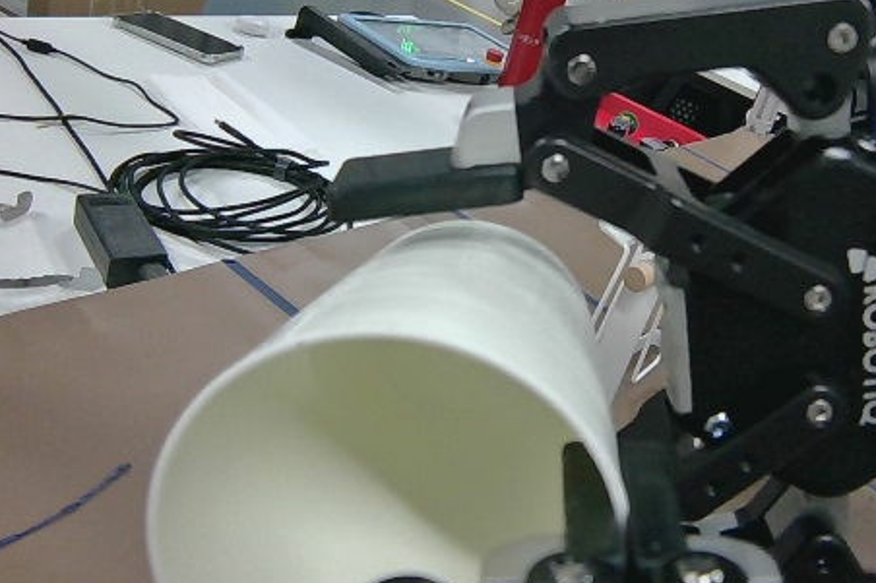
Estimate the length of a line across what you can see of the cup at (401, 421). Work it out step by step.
True size ≈ 7.8 cm
Opposite edges: (157, 463), (604, 387)
Size in the image = √((604 − 157)² + (463 − 387)²) = 453 px
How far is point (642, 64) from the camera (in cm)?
16.9
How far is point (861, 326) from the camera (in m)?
0.188
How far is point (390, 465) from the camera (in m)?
0.194
